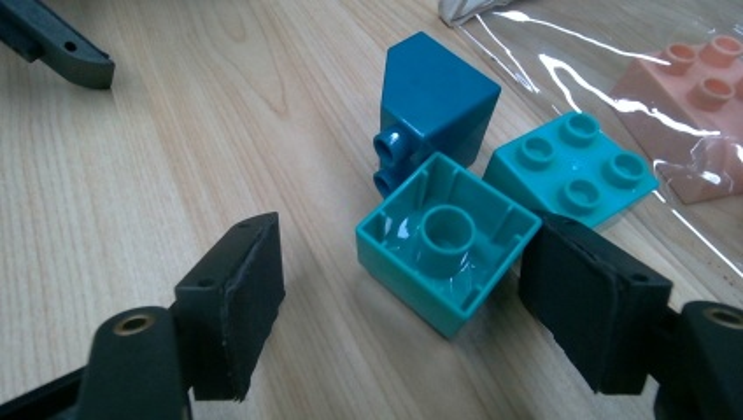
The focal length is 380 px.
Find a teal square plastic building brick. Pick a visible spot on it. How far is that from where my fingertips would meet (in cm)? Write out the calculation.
Where the fingertips would meet: at (401, 232), depth ≈ 11.2 cm
Teal square plastic building brick: at (463, 249), depth ≈ 8.1 cm
Ahead = object depth - fingertip depth = 8.1 - 11.2 = -3.1 cm
Right of the fingertips ≈ 1.1 cm
Down from the fingertips ≈ 0.2 cm
Straight-line distance = √(ahead² + right² + down²) = √((-3.1)² + 1.1² + 0.2²) = 3.3 cm
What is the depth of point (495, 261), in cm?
8.1
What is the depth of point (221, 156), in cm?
12.7
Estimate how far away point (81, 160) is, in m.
0.127
